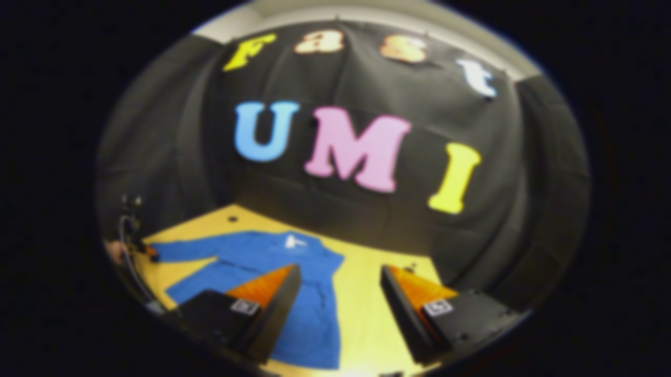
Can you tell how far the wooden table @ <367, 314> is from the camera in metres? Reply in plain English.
Estimated at 0.348 m.
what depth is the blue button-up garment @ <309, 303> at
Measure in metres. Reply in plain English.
Maybe 0.354 m.
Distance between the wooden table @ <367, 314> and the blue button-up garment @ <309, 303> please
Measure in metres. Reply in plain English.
About 0.168 m apart.
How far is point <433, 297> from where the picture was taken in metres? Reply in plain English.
Around 0.074 m.
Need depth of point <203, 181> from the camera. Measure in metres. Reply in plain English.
Point <203, 181> sits about 0.774 m away.
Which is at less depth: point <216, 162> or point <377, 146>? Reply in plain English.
That would be point <377, 146>.
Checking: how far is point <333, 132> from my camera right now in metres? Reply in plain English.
0.599 m, roughly.
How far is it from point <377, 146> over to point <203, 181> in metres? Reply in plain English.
Somewhere around 0.991 m.
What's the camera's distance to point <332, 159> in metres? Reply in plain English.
0.639 m, roughly.
